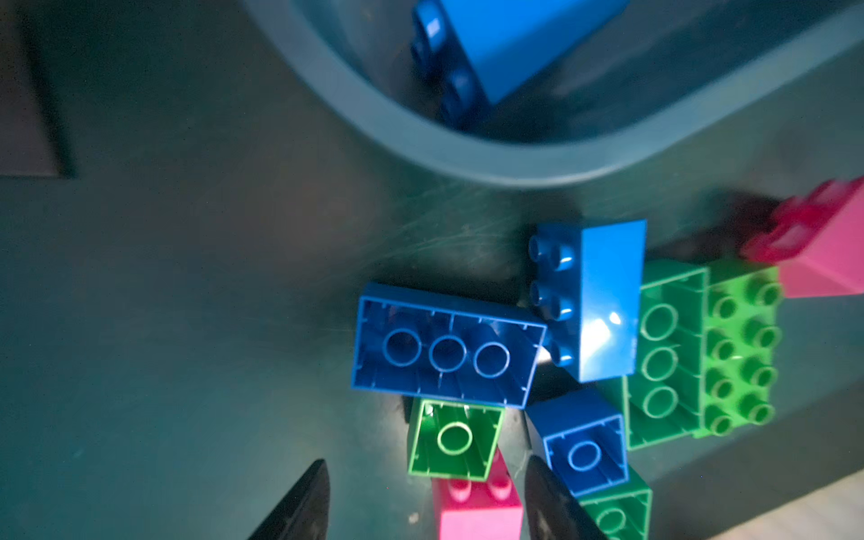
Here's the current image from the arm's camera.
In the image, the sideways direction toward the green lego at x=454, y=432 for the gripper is right.
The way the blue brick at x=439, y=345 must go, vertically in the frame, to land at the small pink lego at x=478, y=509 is down.
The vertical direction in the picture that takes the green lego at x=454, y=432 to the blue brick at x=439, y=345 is up.
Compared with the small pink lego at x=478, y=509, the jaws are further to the left in the image.
